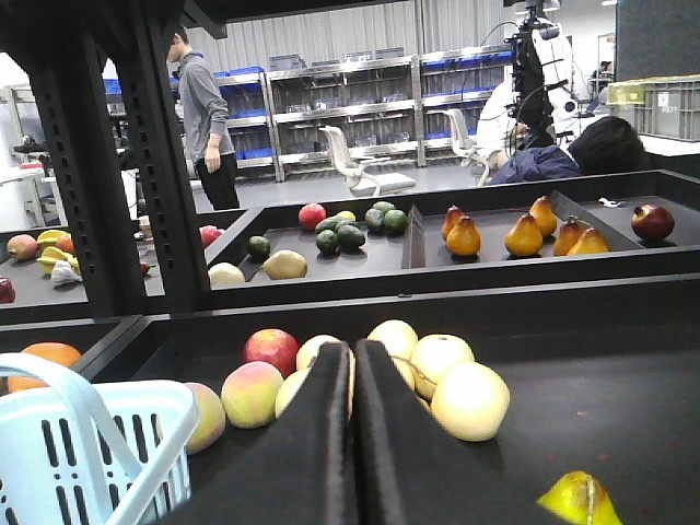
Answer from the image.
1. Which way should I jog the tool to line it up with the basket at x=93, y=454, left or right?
My answer: left.
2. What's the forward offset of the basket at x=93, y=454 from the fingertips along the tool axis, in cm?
Something like 14.2 centimetres.
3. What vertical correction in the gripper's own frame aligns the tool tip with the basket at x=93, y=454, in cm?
It's 14.6 centimetres down in the gripper's frame.
